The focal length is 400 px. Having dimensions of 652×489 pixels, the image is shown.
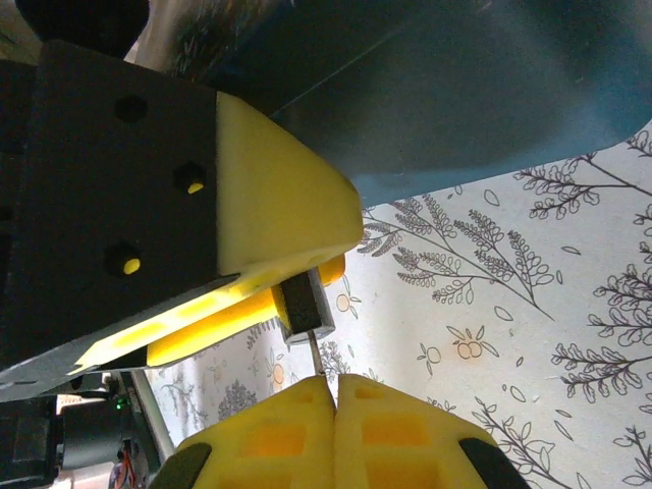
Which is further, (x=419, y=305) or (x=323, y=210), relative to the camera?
(x=419, y=305)

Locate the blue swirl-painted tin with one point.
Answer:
(458, 92)

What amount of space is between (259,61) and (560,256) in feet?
0.310

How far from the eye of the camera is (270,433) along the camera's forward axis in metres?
0.072

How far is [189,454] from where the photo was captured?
6.1cm

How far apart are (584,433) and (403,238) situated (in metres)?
0.083

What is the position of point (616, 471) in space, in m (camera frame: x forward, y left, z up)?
(0.097, -0.071, -0.056)

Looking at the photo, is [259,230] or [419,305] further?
[419,305]

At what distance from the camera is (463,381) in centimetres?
13.2

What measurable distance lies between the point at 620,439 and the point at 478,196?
3.02 inches

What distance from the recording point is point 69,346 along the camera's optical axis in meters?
0.061

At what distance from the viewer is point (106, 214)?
0.211ft

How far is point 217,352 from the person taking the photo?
282 mm

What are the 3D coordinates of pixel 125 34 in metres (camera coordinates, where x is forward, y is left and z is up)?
(0.129, 0.067, 0.069)

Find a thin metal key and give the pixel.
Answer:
[317,359]

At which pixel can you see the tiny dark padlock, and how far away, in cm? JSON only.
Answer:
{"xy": [306, 305], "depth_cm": 8.7}

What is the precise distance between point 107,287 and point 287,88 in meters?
0.050

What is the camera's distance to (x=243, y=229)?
2.68 inches

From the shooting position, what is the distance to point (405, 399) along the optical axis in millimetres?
76

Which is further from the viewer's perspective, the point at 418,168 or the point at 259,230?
the point at 418,168
